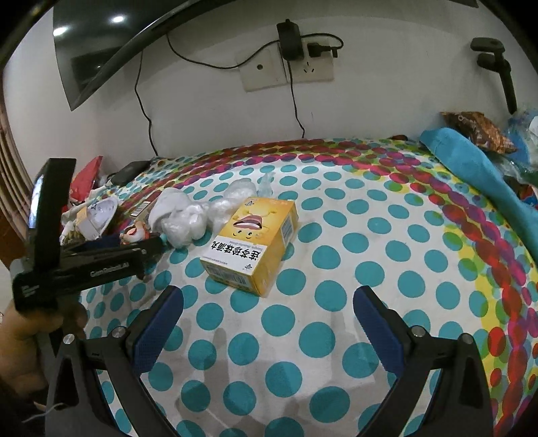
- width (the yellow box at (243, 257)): 6cm.
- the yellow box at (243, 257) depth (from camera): 15cm.
